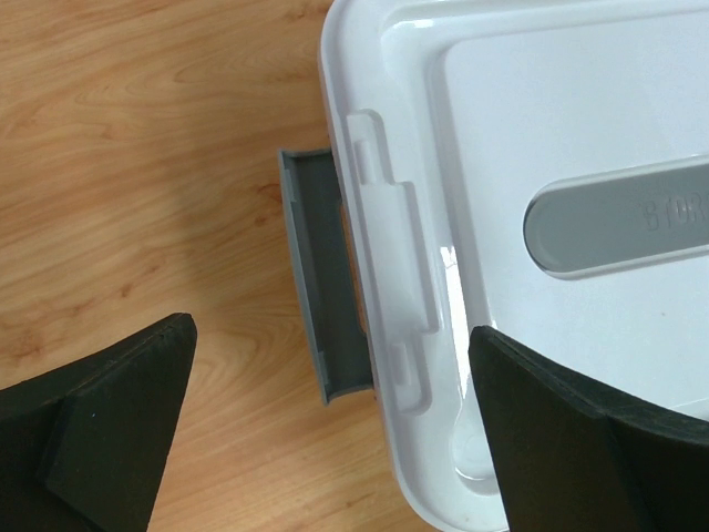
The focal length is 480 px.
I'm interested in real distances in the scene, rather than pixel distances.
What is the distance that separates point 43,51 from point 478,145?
28.0 cm

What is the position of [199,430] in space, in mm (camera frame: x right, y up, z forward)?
(-100, -106, 303)

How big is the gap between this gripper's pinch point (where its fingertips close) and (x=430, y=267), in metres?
0.046

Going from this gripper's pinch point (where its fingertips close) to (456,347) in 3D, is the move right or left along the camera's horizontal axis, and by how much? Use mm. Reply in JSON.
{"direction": "right", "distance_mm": 45}

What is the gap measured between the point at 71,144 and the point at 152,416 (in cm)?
24.5

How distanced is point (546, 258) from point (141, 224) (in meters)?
0.239

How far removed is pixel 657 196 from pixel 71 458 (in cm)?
20.6

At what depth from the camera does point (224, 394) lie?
0.306m

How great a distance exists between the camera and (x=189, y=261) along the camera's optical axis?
11.93 inches

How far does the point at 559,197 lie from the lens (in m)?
0.181

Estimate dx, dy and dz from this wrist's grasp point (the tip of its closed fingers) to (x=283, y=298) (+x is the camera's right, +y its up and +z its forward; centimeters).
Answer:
(-4.0, -0.1, 16.5)

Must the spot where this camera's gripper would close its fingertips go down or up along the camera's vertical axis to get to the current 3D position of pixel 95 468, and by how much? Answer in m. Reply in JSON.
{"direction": "down", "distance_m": 0.019}

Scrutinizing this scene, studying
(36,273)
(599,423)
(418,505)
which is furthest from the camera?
(36,273)

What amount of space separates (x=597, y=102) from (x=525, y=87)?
0.096 ft

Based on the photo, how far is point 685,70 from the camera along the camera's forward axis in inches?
7.47

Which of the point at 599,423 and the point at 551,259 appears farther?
the point at 551,259

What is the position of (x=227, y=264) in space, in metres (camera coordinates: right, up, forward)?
(-0.083, 0.001, 0.308)

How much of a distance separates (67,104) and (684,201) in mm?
333

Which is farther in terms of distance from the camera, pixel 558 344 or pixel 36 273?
pixel 36 273

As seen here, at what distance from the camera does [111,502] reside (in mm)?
94

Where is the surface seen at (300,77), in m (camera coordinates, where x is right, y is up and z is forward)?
(-0.036, 0.126, 0.318)

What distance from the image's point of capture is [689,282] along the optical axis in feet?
0.620

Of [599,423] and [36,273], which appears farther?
[36,273]

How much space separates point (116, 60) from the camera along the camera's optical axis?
0.297m

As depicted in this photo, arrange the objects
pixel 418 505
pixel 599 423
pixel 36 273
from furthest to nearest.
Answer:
pixel 36 273
pixel 418 505
pixel 599 423

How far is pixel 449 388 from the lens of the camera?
173 mm

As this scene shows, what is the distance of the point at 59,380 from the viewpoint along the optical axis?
0.289 feet
